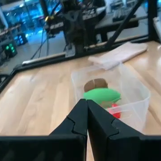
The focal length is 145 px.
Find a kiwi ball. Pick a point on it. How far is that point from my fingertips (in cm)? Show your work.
Where the fingertips would meet: pixel (87, 107), depth ~ 11.0 cm
Kiwi ball: pixel (95, 84), depth ~ 40.5 cm
Forward = object depth - fingertip depth = 40.5 - 11.0 = 29.5 cm
Right of the fingertips ~ 4.8 cm
Down from the fingertips ~ -1.2 cm
Distance = sqrt(forward**2 + right**2 + down**2) = sqrt(29.5**2 + 4.8**2 + (-1.2)**2) = 29.9 cm
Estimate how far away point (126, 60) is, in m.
0.580
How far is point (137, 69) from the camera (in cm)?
50.1
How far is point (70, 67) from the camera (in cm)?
66.9
